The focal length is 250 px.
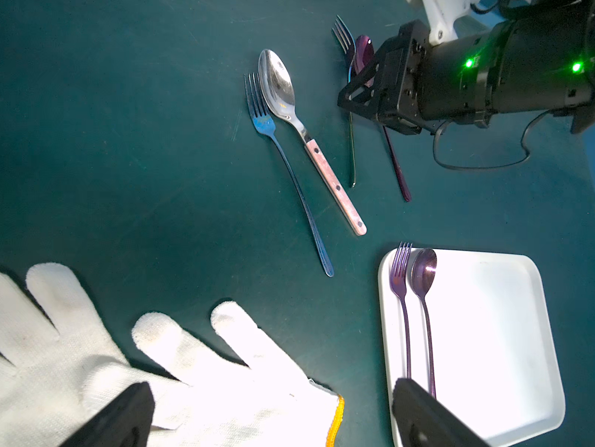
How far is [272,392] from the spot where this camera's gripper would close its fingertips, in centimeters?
14.2

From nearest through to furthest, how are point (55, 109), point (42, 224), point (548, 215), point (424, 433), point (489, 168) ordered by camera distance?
point (424, 433) < point (42, 224) < point (55, 109) < point (489, 168) < point (548, 215)

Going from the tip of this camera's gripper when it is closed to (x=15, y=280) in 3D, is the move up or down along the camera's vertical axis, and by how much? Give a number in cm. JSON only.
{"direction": "up", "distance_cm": 1.8}

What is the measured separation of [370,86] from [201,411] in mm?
330

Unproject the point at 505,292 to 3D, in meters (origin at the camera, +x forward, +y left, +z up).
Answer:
(0.386, -0.295, -0.094)

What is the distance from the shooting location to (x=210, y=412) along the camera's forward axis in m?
0.183

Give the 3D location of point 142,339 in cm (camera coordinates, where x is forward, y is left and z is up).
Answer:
(17.5, 11.8, -8.3)

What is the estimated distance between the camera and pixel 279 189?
0.263 meters

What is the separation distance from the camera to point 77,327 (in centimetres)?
16.0

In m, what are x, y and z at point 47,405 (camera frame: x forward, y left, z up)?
(0.143, 0.166, -0.112)

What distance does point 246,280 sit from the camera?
227mm

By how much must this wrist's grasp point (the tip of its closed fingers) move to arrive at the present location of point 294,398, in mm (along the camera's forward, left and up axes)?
(122, -6, -89)

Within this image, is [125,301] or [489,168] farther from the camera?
[489,168]

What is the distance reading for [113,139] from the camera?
0.203 metres

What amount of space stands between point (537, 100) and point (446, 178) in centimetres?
20.7

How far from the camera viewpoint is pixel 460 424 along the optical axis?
0.228 feet

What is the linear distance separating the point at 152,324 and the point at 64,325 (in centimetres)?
5.7

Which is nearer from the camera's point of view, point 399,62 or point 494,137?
point 399,62

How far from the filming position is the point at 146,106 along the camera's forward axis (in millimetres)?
222

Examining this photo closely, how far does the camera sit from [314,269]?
0.261 m

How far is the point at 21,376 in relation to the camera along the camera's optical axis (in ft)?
0.464

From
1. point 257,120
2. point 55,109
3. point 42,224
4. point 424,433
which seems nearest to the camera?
point 424,433

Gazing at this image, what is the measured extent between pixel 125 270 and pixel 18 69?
0.172 metres

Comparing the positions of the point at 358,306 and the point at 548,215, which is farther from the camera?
the point at 548,215

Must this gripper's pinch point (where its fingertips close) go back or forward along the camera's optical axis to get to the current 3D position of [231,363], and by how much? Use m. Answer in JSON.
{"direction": "forward", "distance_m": 0.107}

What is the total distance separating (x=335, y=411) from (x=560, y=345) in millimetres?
421

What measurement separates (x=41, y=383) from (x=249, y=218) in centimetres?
18.7
